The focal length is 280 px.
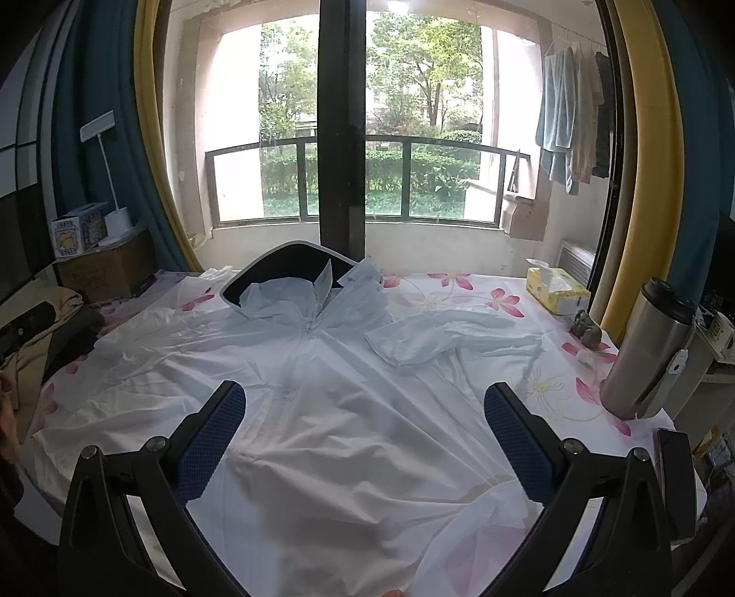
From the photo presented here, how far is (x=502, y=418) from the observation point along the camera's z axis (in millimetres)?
89

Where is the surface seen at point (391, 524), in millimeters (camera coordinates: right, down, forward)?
(19, 164, 166)

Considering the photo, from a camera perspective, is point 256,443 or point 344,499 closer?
point 344,499

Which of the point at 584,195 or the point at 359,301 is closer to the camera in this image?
the point at 359,301

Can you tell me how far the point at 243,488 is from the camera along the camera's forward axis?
0.629ft

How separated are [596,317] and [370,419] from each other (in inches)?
27.40

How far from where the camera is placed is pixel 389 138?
5.481 ft

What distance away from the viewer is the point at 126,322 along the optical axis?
375 mm

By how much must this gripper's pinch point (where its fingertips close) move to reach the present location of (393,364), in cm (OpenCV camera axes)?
(3.2, 3.2, 19.4)

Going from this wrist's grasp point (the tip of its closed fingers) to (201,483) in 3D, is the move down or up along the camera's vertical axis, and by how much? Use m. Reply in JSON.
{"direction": "down", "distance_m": 0.018}

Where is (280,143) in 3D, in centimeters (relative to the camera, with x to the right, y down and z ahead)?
(-59.9, -113.7, 169.4)

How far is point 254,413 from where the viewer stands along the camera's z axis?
264mm

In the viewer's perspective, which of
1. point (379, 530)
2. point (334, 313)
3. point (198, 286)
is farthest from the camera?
point (198, 286)

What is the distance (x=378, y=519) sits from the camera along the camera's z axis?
0.556ft

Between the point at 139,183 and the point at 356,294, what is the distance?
0.54 metres

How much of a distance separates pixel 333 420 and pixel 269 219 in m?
1.97

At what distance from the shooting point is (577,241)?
5.671 ft

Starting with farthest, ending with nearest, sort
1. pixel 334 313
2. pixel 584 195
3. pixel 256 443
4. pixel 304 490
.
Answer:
pixel 584 195 > pixel 334 313 > pixel 256 443 > pixel 304 490

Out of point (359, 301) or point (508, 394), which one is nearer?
point (508, 394)

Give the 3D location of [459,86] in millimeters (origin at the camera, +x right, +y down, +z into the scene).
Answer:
(650, -1527, 1455)

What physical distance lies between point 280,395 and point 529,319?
15.43 inches

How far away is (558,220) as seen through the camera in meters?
1.70

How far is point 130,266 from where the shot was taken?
0.47 metres

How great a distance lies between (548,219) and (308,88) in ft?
6.41

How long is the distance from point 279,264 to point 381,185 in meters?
1.59

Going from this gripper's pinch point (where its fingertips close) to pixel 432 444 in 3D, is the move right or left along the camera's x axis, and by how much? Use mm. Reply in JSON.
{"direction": "right", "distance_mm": 58}

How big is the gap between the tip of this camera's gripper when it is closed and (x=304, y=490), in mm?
137
